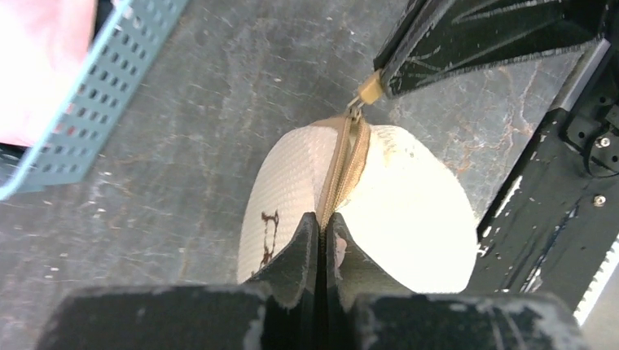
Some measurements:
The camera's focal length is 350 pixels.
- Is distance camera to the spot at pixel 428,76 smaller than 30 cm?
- yes
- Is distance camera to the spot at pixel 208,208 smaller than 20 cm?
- no
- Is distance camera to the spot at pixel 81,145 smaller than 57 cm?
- yes
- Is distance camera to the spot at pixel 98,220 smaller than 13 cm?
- no
